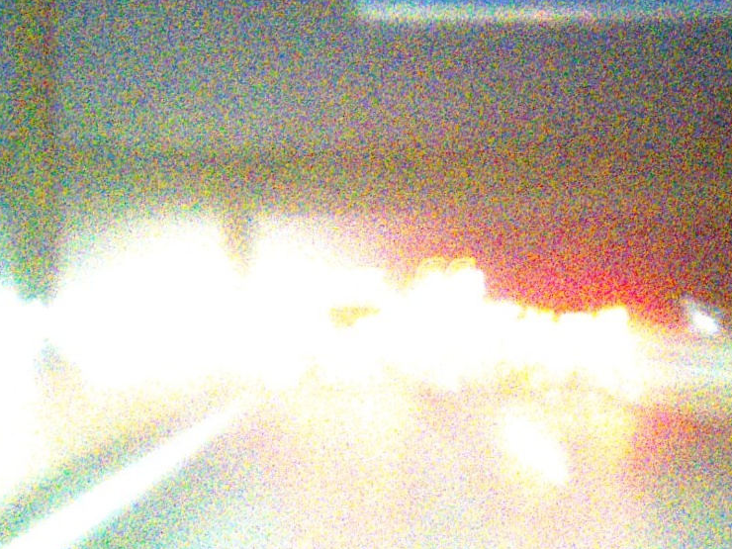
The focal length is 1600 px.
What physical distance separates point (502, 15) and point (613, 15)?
7.80ft

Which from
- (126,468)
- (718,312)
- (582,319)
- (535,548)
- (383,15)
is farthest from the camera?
(718,312)

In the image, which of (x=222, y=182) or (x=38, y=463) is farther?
(x=222, y=182)

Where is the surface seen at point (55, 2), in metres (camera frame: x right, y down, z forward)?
(-4.06, -3.40, 21.12)

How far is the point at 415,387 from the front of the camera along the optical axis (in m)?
27.8

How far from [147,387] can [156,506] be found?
1029cm

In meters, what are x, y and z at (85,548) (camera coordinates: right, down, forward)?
(-1.76, 1.64, 10.08)

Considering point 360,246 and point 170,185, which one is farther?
point 170,185

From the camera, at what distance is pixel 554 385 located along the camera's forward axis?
25.0 meters

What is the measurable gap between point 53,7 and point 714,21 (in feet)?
28.2

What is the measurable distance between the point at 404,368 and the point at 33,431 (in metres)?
13.4

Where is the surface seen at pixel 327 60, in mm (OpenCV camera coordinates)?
(-497, -2638, 20780)

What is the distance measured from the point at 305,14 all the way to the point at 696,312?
46102 millimetres

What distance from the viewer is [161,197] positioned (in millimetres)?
55758

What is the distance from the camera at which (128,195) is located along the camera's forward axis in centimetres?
5578

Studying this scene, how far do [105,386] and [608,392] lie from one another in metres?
9.20

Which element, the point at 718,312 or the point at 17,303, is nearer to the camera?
the point at 17,303

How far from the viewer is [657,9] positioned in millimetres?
20616

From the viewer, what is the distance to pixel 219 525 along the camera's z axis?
11.0 m

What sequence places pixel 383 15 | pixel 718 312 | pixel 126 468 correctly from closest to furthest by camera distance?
pixel 126 468, pixel 383 15, pixel 718 312

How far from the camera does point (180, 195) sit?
5583 centimetres

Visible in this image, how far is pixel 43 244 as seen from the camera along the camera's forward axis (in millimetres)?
20888

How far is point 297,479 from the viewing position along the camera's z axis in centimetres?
1421
